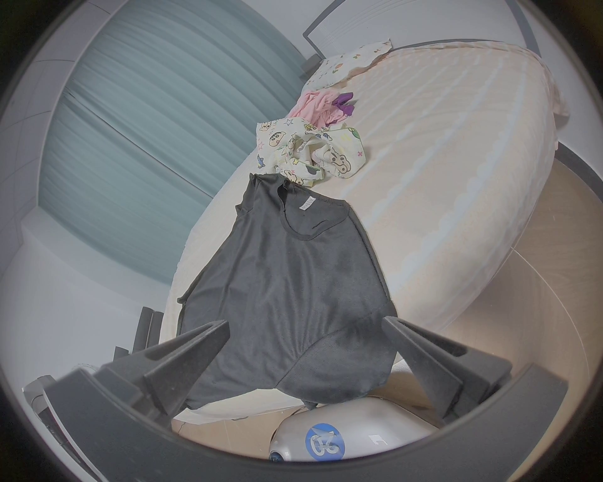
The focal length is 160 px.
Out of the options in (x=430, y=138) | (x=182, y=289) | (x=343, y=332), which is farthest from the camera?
(x=182, y=289)

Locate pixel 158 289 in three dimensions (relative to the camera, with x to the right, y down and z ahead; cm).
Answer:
(-210.1, 71.5, 185.5)

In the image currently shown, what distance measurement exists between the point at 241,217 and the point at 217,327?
431 mm

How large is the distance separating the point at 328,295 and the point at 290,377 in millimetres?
113

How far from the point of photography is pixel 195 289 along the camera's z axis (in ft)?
1.588

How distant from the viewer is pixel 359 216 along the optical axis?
0.686 ft

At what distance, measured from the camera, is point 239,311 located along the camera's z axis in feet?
0.864

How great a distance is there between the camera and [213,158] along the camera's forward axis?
4.472 feet

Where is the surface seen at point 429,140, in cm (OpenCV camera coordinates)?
(18.9, -14.9, 17.8)

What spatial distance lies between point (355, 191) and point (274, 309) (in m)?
0.209

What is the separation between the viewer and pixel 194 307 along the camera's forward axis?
0.425m

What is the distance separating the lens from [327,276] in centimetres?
19.0

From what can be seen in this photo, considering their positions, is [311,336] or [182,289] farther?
[182,289]

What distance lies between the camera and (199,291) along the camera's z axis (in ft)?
1.484

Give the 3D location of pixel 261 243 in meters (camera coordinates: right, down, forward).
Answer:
(-0.080, 0.005, 0.323)

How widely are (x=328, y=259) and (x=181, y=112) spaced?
1.821 m

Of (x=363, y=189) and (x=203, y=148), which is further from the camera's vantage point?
(x=203, y=148)

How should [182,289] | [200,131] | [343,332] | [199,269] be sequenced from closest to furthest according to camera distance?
[343,332] → [199,269] → [182,289] → [200,131]

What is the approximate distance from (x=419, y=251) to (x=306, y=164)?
9.33 inches

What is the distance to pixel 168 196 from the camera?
4.585ft

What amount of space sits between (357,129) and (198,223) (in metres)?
1.398

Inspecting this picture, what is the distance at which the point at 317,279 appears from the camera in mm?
197

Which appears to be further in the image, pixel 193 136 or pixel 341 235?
pixel 193 136
